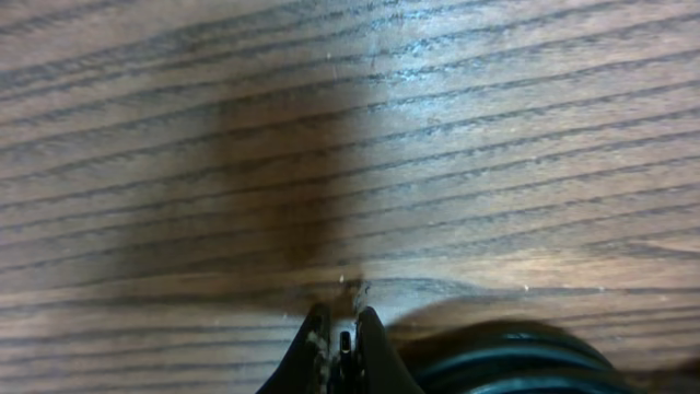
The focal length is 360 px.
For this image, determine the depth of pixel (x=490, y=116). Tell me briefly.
In this image, the depth of pixel (x=490, y=116) is roughly 3.6 in.

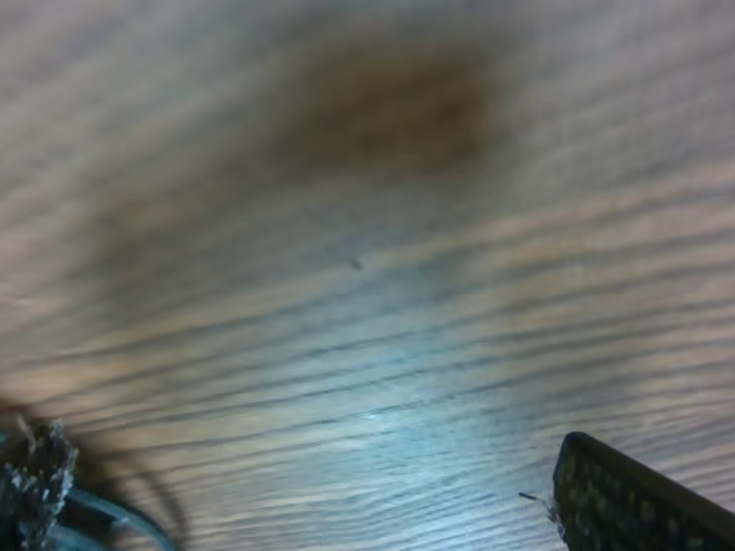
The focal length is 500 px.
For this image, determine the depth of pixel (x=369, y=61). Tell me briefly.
In this image, the depth of pixel (x=369, y=61) is roughly 4.0 in.

